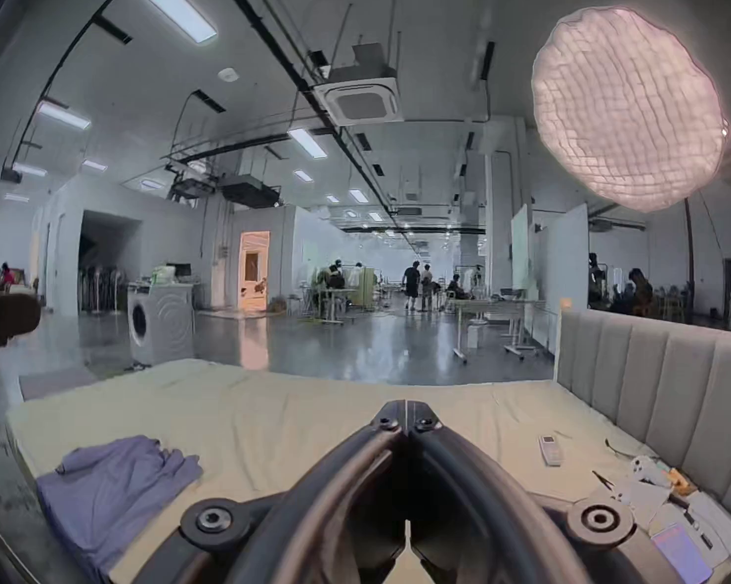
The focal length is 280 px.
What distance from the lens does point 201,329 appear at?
15.997 feet

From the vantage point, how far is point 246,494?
1.548 ft

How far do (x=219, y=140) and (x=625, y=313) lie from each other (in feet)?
34.32

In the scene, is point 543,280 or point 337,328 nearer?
point 543,280

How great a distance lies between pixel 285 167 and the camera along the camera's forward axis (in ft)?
26.93

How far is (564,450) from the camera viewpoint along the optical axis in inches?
21.06

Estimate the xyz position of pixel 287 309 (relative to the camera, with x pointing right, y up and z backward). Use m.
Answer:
(-2.075, -0.461, -7.343)

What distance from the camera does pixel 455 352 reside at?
3.36 meters

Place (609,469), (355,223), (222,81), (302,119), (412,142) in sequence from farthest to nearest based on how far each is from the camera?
1. (355,223)
2. (412,142)
3. (302,119)
4. (222,81)
5. (609,469)

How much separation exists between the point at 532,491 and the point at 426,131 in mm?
8073

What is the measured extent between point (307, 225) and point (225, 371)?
7287 millimetres

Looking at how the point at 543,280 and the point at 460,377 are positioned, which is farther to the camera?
the point at 543,280

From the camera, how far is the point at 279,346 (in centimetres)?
397.6

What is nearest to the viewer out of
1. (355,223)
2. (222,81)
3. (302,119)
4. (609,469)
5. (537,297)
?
(609,469)

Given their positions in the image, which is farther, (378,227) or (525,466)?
(378,227)

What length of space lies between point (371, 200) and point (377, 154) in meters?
1.61

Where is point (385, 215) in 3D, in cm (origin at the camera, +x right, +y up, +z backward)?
(58.3, 230.4, -828.5)

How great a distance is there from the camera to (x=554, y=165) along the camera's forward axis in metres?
6.29

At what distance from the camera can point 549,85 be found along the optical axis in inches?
29.66

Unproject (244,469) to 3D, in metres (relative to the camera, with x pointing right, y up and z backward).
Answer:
(-0.306, -0.423, -0.557)

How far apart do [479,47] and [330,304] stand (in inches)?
233.44

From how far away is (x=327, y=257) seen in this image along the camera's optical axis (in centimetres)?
832.9

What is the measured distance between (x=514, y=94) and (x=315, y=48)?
4.36 meters
